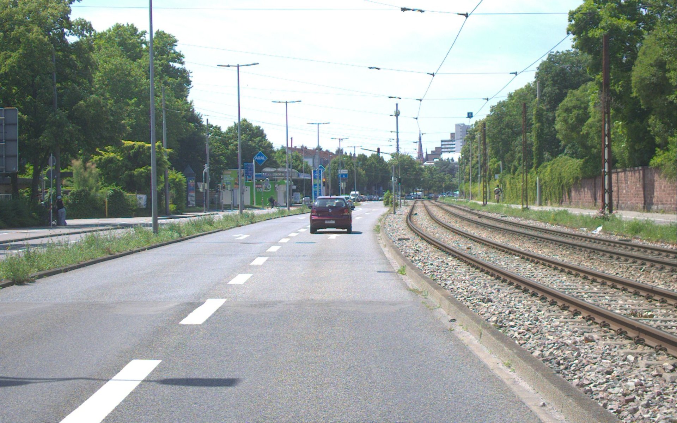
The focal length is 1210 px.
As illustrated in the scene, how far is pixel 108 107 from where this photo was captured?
70130 mm

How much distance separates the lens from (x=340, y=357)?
11459mm

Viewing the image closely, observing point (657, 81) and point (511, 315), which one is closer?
point (511, 315)

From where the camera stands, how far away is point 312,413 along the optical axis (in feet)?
28.0

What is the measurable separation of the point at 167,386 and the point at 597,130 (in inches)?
2558

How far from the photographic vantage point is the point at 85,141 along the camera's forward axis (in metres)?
69.6

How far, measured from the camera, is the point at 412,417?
330 inches

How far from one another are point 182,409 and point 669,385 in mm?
3545

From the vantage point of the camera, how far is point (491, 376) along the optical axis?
10.2 metres

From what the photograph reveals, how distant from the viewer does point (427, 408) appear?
880cm

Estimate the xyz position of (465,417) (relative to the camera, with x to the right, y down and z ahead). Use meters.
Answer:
(0.90, 1.46, 8.41)

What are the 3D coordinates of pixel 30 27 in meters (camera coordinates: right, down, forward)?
(-17.85, -10.43, 70.48)

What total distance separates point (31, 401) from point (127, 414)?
101cm

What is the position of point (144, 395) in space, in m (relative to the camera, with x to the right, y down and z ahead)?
(-1.48, 1.45, 9.33)

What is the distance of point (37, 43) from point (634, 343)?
62.8 meters

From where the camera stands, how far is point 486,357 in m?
11.4

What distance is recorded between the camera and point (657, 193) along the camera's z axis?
61597mm

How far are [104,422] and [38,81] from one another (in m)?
65.7

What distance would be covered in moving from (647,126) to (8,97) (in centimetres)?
3528

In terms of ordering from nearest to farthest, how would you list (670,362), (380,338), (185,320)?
(670,362), (380,338), (185,320)

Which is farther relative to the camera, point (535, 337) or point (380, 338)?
point (380, 338)

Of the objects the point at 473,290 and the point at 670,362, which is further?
the point at 473,290

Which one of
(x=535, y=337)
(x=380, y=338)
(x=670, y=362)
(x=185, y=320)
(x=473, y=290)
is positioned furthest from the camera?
(x=473, y=290)
